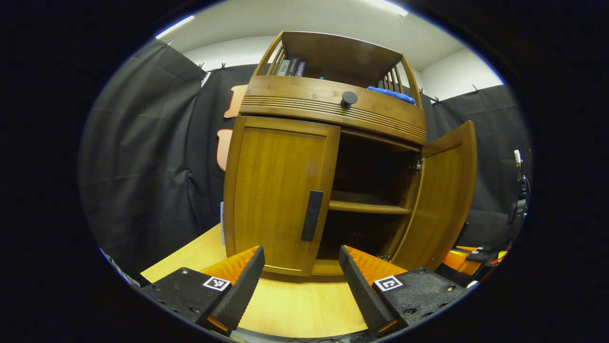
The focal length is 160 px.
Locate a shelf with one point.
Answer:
(368, 206)

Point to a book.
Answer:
[222,224]

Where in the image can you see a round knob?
(349, 99)

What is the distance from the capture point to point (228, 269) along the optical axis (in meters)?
0.08

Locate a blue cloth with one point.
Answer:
[390,93]

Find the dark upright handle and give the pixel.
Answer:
[311, 216]

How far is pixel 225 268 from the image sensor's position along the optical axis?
0.08m

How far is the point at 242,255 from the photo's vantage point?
0.357 ft

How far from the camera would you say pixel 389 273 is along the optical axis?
0.248 ft

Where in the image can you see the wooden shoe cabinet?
(333, 109)

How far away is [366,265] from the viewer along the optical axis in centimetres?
9.3

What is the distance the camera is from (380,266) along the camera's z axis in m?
0.09
